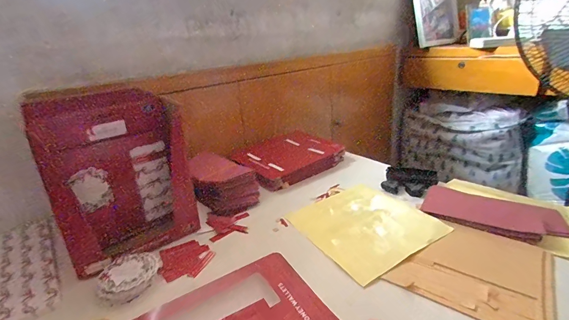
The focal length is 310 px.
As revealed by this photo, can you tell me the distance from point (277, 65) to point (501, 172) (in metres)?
1.012

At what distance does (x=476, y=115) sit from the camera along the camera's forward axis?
131.8cm

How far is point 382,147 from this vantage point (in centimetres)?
152.1

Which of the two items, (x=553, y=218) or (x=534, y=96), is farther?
(x=534, y=96)

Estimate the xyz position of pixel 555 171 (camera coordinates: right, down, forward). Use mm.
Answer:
(1034, 44, 1176)

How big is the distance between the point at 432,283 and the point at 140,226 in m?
0.467

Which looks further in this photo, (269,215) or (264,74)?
(264,74)

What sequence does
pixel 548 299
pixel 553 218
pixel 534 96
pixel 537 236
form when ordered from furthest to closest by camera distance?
pixel 534 96 → pixel 553 218 → pixel 537 236 → pixel 548 299

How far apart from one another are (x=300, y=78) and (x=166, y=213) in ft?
2.115

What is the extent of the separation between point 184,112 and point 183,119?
0.75 inches

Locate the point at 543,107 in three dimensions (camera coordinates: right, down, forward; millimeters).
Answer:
(978, -200, 1161)

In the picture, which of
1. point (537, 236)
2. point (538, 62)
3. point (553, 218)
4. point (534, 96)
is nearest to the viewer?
point (537, 236)

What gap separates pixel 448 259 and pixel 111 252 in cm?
52.2

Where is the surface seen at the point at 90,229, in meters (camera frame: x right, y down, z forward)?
(-0.299, 0.107, 0.475)

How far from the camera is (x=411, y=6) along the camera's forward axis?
1291 mm

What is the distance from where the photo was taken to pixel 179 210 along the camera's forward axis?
22.47 inches

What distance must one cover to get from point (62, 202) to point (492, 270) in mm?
630

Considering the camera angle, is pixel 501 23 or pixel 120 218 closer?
pixel 120 218

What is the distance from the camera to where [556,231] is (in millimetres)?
515

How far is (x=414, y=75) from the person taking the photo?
53.24 inches

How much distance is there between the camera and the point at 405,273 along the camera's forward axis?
0.449 meters

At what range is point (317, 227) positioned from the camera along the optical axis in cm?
56.5

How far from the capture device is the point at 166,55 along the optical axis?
2.447ft
